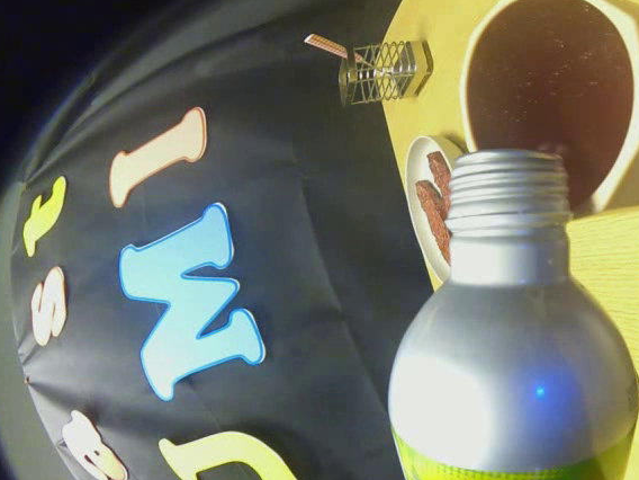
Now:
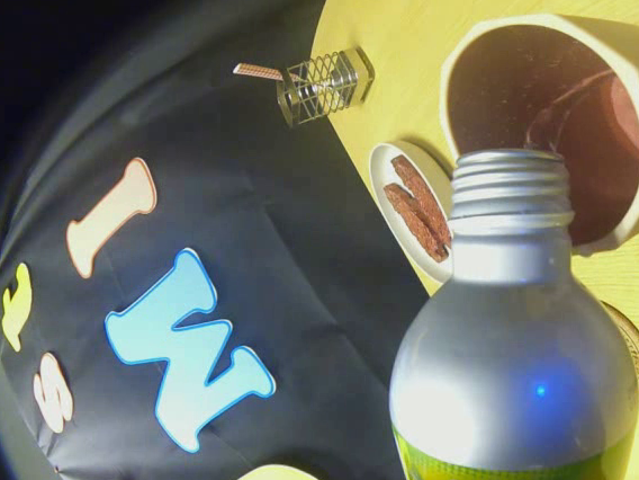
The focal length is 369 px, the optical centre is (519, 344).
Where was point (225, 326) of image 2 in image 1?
[232, 285]
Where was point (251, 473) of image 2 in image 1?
[216, 436]
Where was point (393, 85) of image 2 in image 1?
[446, 81]
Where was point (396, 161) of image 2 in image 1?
[432, 157]
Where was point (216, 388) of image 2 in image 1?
[206, 343]
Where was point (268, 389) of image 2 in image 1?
[256, 357]
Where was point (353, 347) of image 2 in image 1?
[351, 336]
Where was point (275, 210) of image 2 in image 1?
[310, 185]
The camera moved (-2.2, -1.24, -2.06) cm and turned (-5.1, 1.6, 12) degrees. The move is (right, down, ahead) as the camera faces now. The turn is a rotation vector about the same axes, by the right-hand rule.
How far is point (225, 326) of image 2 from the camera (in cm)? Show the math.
Same point in image 1: (232, 285)
Lens distortion: too large to triangulate
Depth ~ 50.9 cm
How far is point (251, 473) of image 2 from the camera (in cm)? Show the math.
Same point in image 1: (216, 436)
Lens distortion: too large to triangulate
Depth ~ 54.3 cm
